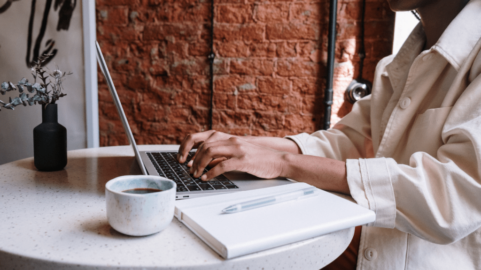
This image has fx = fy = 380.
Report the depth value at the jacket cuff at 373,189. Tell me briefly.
About 0.505 m.
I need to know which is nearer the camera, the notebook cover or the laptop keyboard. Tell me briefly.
Looks like the notebook cover.
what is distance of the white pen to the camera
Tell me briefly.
0.444 m or so.
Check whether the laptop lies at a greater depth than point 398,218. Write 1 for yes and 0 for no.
1
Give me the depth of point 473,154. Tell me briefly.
Close to 0.482 m.
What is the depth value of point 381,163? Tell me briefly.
Maybe 0.516 m.
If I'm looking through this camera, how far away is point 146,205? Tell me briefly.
Looks like 0.366 m.
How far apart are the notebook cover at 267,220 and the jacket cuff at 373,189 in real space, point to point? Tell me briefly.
0.181 m
